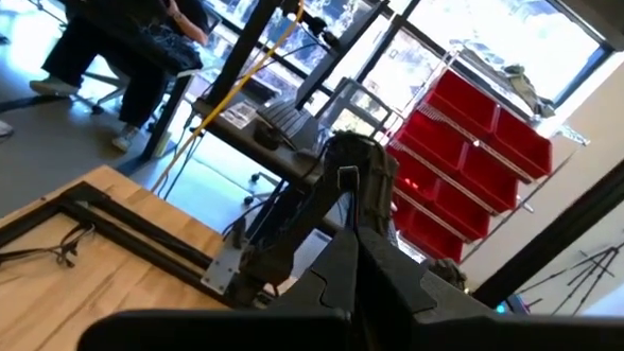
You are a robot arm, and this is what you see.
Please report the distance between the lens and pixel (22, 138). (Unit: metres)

1.734 m

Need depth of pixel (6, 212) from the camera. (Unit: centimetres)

138.0 cm

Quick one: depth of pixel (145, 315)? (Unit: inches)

1.3 in

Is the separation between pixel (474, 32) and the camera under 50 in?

no

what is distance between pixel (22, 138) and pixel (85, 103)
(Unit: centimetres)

55.8 cm

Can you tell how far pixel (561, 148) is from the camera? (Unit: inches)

112.5 in

